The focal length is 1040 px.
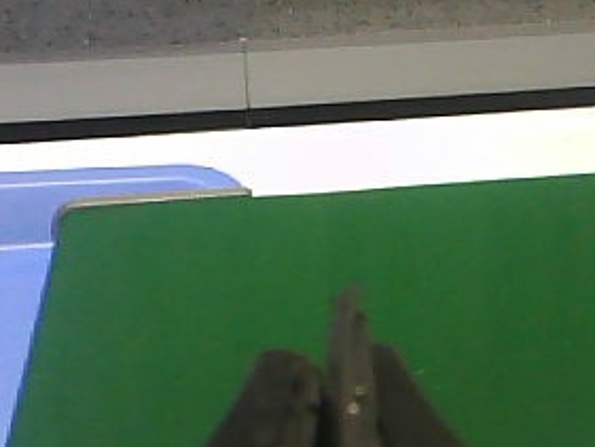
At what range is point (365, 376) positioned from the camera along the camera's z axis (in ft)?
0.34

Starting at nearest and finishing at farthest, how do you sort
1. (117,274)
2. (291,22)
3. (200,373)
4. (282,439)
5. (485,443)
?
1. (282,439)
2. (485,443)
3. (200,373)
4. (117,274)
5. (291,22)

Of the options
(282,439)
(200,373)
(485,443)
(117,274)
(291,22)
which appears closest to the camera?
(282,439)

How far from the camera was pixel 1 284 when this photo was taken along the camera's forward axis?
0.48 m

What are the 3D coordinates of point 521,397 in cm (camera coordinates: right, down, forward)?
(7.0, 5.4, 32.4)

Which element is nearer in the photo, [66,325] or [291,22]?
[66,325]

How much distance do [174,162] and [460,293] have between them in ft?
0.80

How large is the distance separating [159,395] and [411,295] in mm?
95

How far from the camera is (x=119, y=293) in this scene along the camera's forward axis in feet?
1.23

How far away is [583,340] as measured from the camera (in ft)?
1.13

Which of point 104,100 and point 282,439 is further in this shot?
point 104,100

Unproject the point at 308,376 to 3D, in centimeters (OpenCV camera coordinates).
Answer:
(0.1, 1.6, 11.0)

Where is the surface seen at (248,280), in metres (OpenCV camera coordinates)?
(-0.018, 0.021, 0.379)

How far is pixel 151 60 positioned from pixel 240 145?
0.221 feet

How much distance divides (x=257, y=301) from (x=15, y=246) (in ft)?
0.60

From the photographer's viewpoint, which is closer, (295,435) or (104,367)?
(295,435)

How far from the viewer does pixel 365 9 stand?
55.5cm

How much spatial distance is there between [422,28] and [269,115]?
0.10m

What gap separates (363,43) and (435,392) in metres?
0.29

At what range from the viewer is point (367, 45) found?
22.58 inches

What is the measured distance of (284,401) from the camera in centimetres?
10.3

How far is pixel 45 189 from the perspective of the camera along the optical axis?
0.50 meters

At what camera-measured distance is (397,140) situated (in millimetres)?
578
